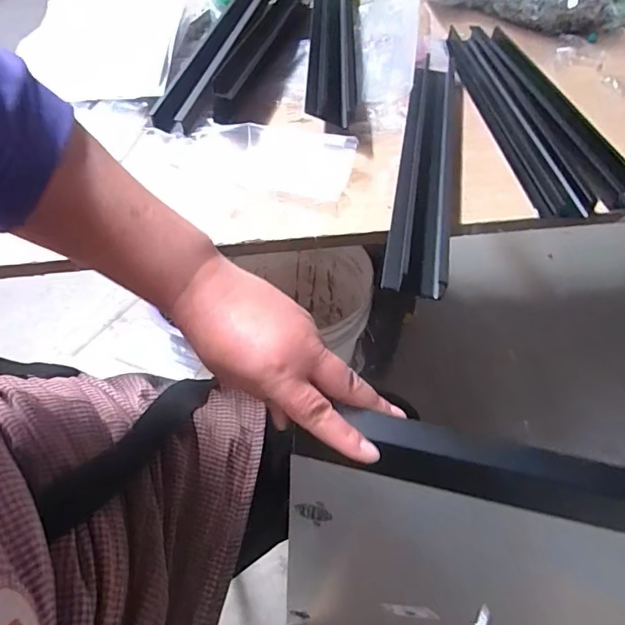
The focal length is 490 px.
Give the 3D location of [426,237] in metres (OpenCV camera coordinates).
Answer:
(0.098, -0.065, 0.420)

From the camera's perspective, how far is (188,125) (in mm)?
519

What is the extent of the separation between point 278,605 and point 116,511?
68.3 cm

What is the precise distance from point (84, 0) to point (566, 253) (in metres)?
1.491

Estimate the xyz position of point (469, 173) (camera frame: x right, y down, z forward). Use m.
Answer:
(0.161, -0.143, 0.501)

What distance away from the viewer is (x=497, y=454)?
306 mm

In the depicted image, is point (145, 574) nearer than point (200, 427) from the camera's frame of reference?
Yes

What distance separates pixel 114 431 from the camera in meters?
0.384

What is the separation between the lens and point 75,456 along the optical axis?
0.331 meters

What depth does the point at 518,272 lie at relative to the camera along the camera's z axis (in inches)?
66.97

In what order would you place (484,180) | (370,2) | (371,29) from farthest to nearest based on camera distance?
1. (370,2)
2. (371,29)
3. (484,180)

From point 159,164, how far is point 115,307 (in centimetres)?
89.8

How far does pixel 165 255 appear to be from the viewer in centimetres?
29.9

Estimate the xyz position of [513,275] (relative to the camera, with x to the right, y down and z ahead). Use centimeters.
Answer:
(70.1, -12.8, 170.9)

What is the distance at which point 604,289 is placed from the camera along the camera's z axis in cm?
154.4

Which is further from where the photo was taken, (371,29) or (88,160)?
(371,29)

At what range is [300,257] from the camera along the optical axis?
108.3cm

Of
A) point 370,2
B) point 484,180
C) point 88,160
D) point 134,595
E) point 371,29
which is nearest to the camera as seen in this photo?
point 88,160

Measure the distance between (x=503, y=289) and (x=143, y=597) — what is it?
1632 millimetres

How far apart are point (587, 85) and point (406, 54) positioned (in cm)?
24.4

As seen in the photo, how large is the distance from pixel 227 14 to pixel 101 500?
0.633 meters

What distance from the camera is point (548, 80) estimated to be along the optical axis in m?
0.648

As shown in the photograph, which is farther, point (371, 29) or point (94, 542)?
point (371, 29)
